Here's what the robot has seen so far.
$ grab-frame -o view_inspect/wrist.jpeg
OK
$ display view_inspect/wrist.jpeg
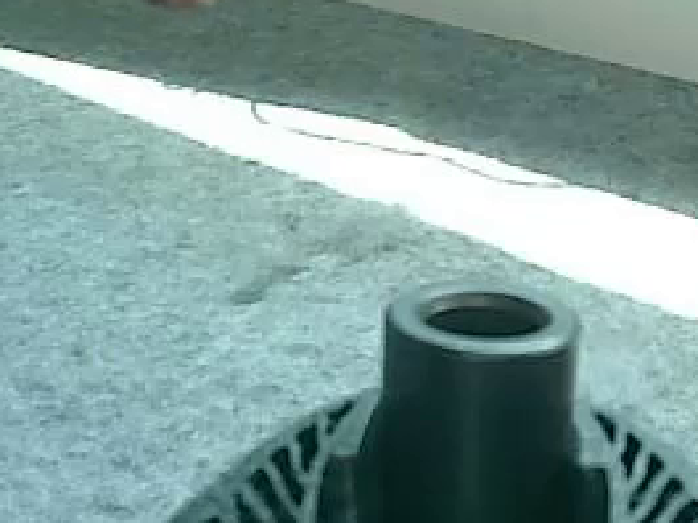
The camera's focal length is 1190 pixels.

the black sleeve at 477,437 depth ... 111mm
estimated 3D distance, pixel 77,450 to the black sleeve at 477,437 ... 253mm
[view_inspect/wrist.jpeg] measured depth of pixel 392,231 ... 429mm
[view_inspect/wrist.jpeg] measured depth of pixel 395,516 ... 118mm
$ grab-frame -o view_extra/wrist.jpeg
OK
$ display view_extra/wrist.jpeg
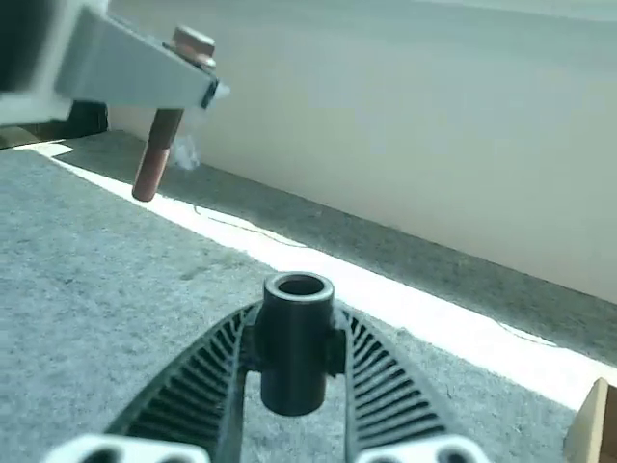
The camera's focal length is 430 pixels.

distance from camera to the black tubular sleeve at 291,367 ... 113mm
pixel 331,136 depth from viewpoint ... 531mm
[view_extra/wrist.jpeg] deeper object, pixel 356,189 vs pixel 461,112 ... pixel 356,189
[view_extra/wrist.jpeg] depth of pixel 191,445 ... 77mm
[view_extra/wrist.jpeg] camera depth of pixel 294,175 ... 580mm
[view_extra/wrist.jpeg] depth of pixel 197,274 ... 392mm
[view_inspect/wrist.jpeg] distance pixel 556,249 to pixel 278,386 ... 113mm
